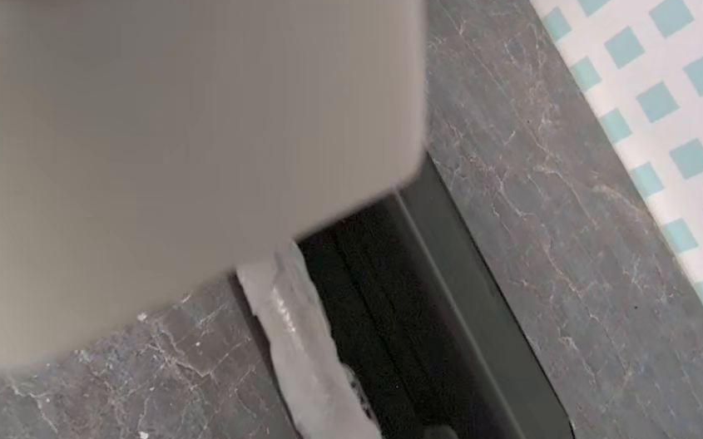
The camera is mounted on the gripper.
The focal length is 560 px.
1. Point (653, 76) is less than 80 centimeters from camera, true? (yes/no)
yes
2. Depth estimate for point (633, 161), please.
60.1 centimeters
3. Work out how far point (248, 362) is from the camera's viewpoint.
31.2 centimeters
4. Are the camera and point (453, 123) separated by more than 70 centimeters? (yes/no)
no
5. What depth does the camera see point (629, 143) at?
59.7 centimeters
6. Estimate the camera's range to point (588, 224).
49.9 centimeters
